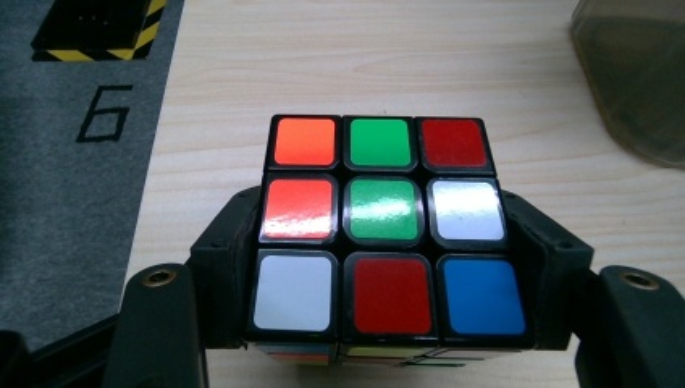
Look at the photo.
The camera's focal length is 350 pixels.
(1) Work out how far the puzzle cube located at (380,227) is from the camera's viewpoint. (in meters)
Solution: 0.072 meters
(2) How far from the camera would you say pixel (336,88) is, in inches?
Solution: 7.6 inches
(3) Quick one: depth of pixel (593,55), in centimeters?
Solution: 19.9 centimeters
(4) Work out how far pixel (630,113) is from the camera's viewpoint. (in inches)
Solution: 6.8 inches
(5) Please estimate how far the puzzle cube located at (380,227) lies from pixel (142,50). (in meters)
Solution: 1.314 meters
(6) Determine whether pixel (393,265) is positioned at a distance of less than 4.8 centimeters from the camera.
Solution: No
